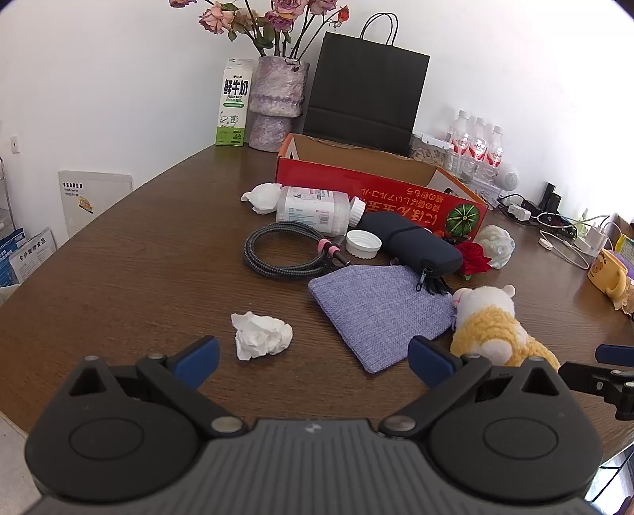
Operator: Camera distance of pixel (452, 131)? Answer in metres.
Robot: The camera is 0.690 m from pixel (452, 131).
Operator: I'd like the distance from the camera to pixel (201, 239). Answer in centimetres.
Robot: 31.0 cm, roughly.
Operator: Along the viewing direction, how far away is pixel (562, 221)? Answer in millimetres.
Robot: Close to 738 mm.
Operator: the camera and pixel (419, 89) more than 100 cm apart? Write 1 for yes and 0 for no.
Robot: 0
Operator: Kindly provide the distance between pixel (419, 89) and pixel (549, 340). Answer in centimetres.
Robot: That's roughly 59.0 cm.
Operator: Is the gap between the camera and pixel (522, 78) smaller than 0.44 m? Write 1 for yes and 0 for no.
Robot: 0
